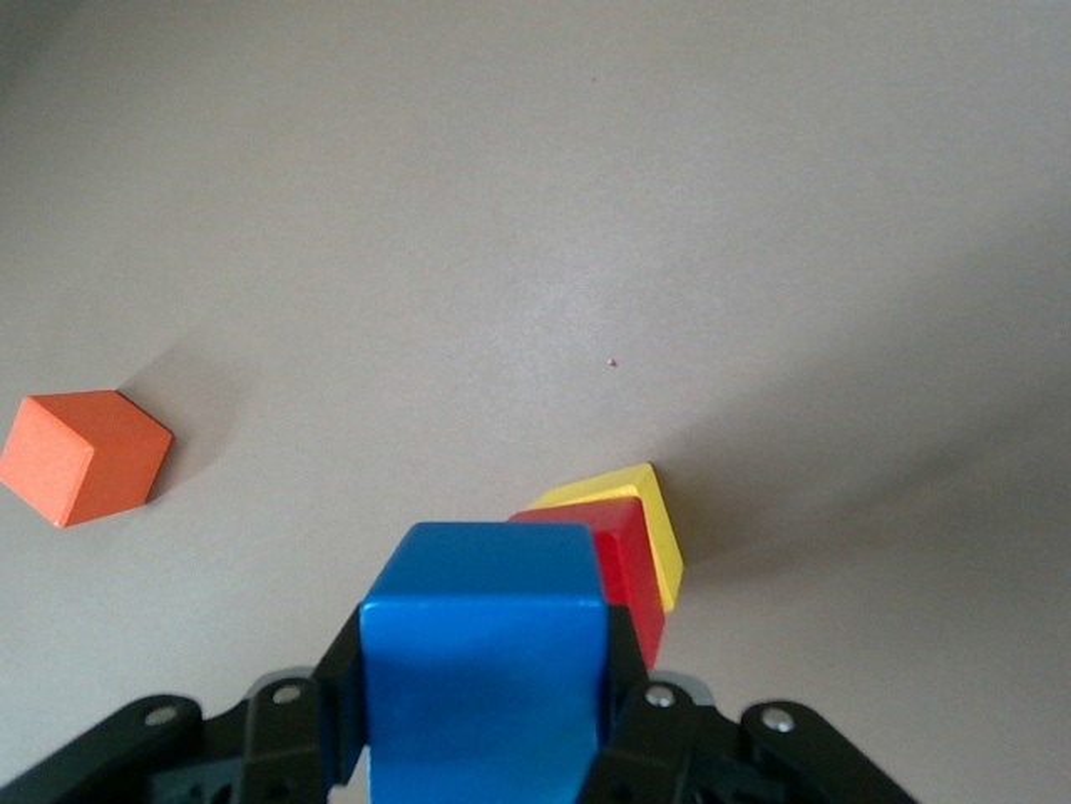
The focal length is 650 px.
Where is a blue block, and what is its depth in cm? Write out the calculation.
Location: (481, 615)
Opposite edges: (365, 663), (604, 663)
Size in the image = 604 - 365 = 239 px
Physical size ~ 4.8 cm
Distance = focal length * physical size / size in the image = 650 * 4.8 / 239 = 13.1 cm
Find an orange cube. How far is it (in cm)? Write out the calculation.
Location: (84, 453)
Opposite edges: (52, 522), (110, 390)
Size in the image = sqrt((110 - 52)**2 + (522 - 390)**2) = 144 px
Physical size ~ 7.3 cm
Distance = focal length * physical size / size in the image = 650 * 7.3 / 144 = 33.0 cm
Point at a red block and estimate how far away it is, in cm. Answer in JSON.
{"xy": [614, 520], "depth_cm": 20.2}
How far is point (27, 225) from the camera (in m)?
0.368
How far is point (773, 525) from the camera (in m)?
0.269
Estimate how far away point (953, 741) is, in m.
0.257
